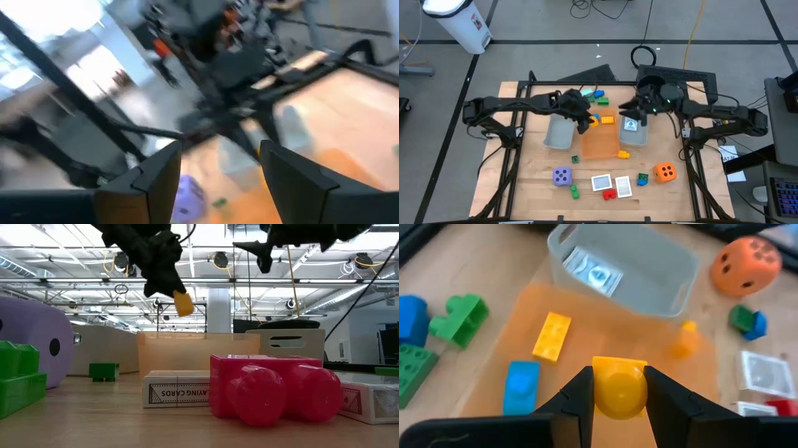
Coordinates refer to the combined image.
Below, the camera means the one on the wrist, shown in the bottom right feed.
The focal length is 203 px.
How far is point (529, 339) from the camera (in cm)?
27.6
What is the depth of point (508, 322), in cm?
27.8
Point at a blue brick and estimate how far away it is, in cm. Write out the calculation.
Position in the image: (520, 387)
Edges: (506, 386), (537, 389)
Apparent size = √((537 − 506)² + (389 − 386)²) = 31 px
Real size ≈ 3.2 cm
Distance = focal length × real size ÷ apparent size = 203 × 3.2 ÷ 31 = 21.0 cm
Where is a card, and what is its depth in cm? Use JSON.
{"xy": [595, 274], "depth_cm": 32.1}
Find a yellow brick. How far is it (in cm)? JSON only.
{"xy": [616, 391], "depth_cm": 9.3}
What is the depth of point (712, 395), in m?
0.309
